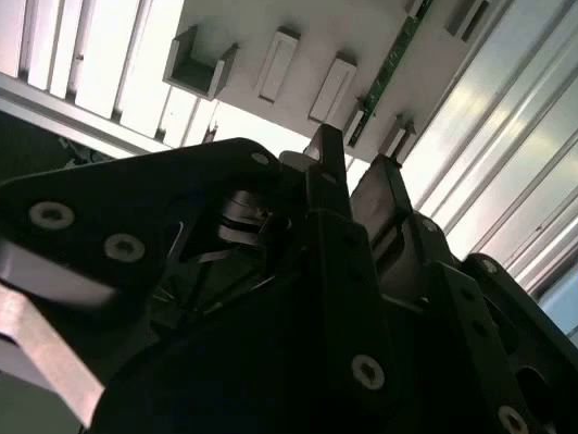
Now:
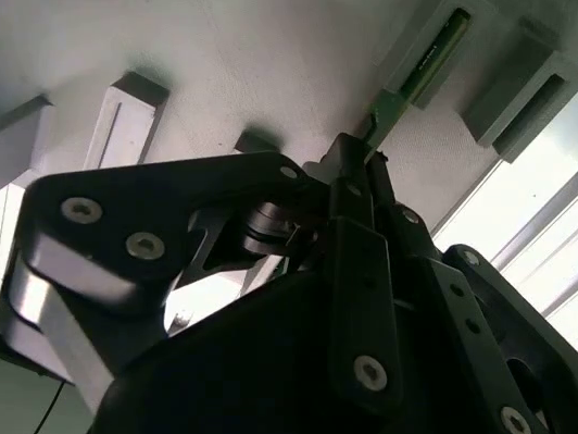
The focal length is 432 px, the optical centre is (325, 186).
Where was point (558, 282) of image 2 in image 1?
[510, 138]
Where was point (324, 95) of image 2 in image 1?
[382, 27]
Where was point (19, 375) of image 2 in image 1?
hidden
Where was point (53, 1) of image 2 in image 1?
out of view
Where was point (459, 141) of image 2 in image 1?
[449, 50]
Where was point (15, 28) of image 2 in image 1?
out of view
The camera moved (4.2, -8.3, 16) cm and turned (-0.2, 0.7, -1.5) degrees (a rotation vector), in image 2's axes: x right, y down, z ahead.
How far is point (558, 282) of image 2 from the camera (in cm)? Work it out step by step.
Same point in image 1: (510, 138)
Lens distortion: small
Without the rotation = (510, 138) rotated by (0.2, -0.7, 1.5) degrees = (505, 141)
Parallax in y = 141 - 282 = -141 px
Pixels from centre = 141 - 186 = -45 px
Depth = (focal length × move down - pixels from centre × move ahead) / parallax = (432 × (-8.3) - (-45) × 16) / (-141) = (-3585.6 - (-720)) / (-141) = -2865.6 / (-141) = 20.3 cm
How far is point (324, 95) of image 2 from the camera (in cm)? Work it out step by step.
Same point in image 1: (382, 27)
Lens distortion: small
Without the rotation = (382, 27) rotated by (0.2, -0.7, 1.5) degrees = (381, 27)
Parallax in y = 27 - 95 = -68 px
Pixels from centre = 27 - 186 = -159 px
Depth = (focal length × move down - pixels from centre × move ahead) / parallax = (432 × (-8.3) - (-159) × 16) / (-68) = (-3585.6 - (-2544)) / (-68) = -1041.6 / (-68) = 15.3 cm
